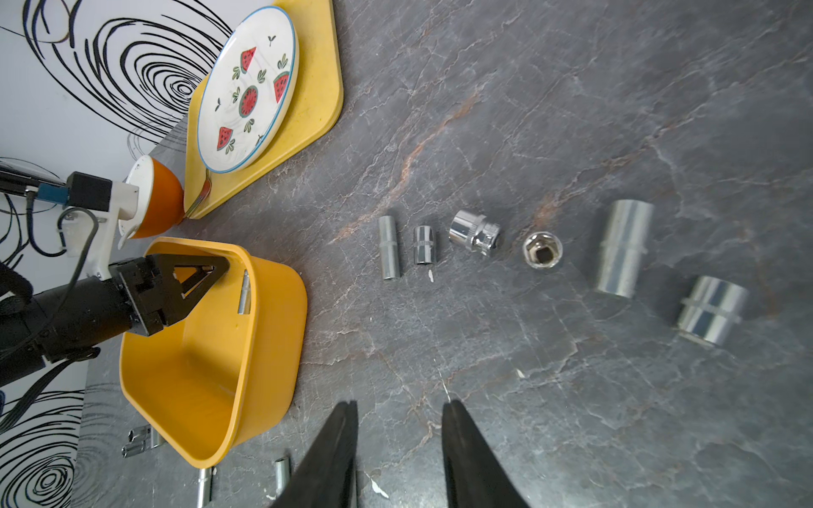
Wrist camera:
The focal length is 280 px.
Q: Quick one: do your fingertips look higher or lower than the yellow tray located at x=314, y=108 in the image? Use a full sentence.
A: The fingertips are lower in the image.
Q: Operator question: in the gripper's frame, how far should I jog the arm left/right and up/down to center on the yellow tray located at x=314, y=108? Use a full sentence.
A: It's 93mm to the left and 81mm up in the gripper's frame.
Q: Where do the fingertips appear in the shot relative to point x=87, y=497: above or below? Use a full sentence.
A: In the shot, the fingertips are above point x=87, y=497.
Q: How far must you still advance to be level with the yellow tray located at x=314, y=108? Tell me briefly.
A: 279mm forward.
